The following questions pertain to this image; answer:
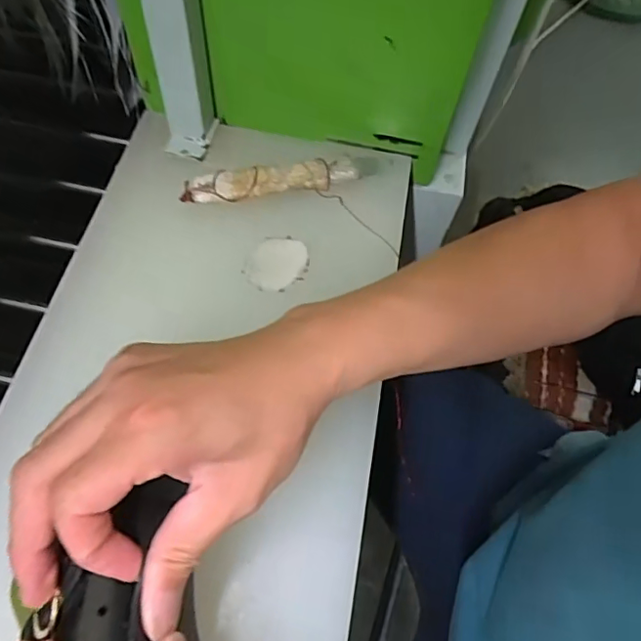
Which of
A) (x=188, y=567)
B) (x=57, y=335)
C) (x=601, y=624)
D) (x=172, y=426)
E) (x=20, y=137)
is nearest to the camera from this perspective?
(x=172, y=426)

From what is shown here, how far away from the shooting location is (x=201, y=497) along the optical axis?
24.4 centimetres

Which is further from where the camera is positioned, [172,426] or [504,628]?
[504,628]

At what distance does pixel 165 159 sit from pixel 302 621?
351 mm

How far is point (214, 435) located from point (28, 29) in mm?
423

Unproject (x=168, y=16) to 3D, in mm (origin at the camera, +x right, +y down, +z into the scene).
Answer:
(-104, -207, 375)

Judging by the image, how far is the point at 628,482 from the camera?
272mm

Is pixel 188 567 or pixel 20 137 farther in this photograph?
pixel 20 137

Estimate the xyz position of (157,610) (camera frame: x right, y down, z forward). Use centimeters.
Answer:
(-6.9, 12.3, 23.4)

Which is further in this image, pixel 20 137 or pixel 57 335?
pixel 20 137

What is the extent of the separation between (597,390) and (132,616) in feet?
1.794

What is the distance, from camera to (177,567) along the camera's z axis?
9.41 inches

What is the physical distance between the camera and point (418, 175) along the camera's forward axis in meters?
0.491

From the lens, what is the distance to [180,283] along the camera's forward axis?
1.356 feet

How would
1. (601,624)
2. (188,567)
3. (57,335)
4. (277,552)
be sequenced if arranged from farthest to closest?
(57,335) > (277,552) > (601,624) > (188,567)

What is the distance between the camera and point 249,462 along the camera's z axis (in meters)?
0.243

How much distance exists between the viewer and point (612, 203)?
1.092 feet

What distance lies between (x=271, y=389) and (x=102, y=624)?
120 millimetres

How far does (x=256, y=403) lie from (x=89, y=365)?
20.9 centimetres

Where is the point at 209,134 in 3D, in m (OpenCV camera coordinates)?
(-0.094, -0.158, 0.468)

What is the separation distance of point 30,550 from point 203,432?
0.090m

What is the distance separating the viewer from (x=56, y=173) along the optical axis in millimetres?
571

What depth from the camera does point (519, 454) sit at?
507 millimetres
